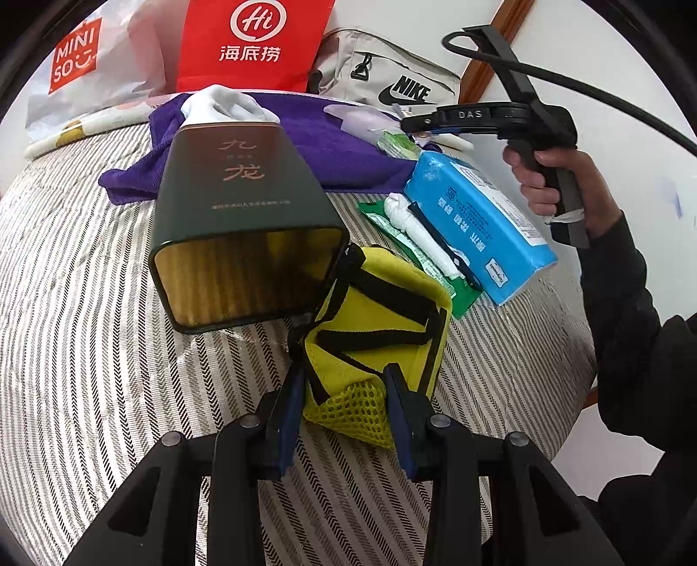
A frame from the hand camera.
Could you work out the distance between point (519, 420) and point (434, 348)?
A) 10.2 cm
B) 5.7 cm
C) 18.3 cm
A)
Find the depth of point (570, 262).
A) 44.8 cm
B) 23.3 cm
A)
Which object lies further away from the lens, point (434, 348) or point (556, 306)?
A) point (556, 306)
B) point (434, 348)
A)
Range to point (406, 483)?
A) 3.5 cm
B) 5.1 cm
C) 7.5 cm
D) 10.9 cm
D)
